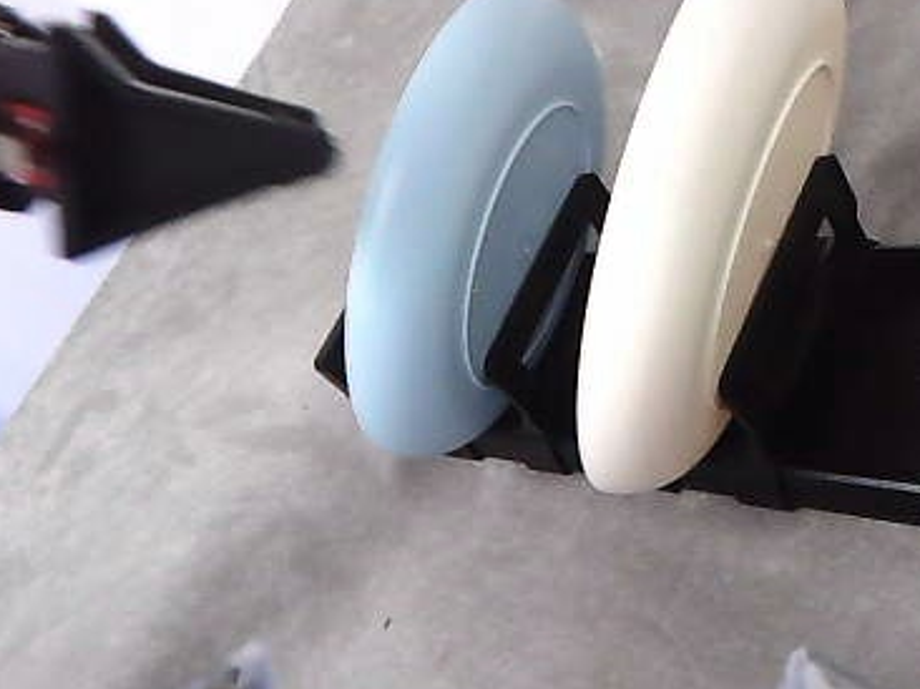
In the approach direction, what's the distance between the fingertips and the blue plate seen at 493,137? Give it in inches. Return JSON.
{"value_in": 11.7}
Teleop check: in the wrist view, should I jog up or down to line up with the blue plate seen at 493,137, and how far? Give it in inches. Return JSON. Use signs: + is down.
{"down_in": -1.4}
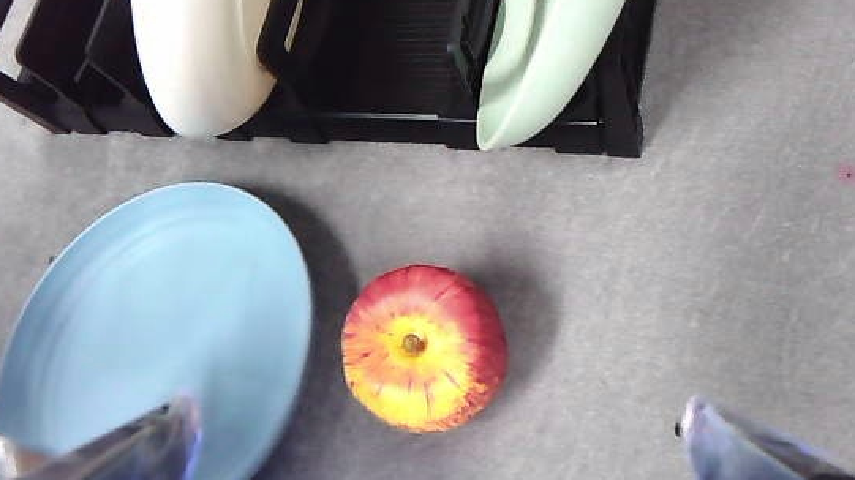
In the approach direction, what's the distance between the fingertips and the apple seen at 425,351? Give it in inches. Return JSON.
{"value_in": 5.6}
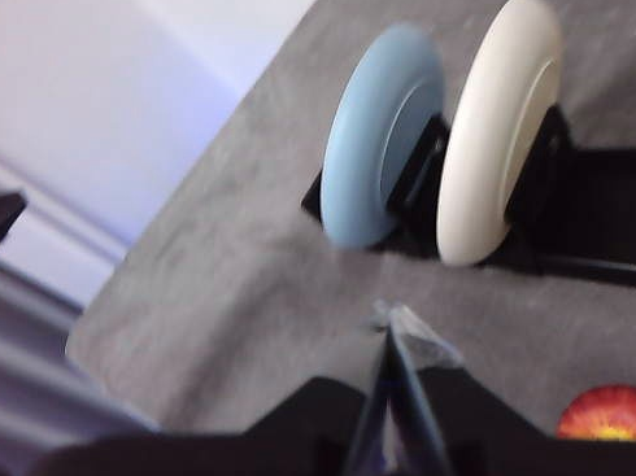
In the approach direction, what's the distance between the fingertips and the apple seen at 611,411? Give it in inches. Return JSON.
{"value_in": 5.1}
